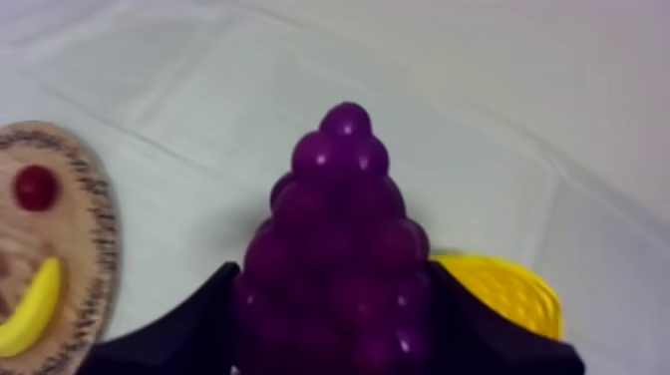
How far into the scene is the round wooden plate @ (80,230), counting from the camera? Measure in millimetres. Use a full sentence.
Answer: The distance between the lens and the round wooden plate @ (80,230) is 309 millimetres.
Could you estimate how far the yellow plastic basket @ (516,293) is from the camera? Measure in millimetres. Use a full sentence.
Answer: From the viewpoint of this photo, the yellow plastic basket @ (516,293) is 284 millimetres away.
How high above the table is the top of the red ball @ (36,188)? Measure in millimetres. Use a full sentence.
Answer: The top of the red ball @ (36,188) is 41 millimetres above the table.
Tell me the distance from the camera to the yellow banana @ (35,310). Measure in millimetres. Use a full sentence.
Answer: Measured from the camera, the yellow banana @ (35,310) is 259 millimetres away.
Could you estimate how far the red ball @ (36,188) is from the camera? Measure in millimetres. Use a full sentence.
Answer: The z-distance from the camera to the red ball @ (36,188) is 286 millimetres.
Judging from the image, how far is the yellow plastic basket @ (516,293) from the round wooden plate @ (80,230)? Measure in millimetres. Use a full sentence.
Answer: The 3D distance between the yellow plastic basket @ (516,293) and the round wooden plate @ (80,230) comes to 398 millimetres.
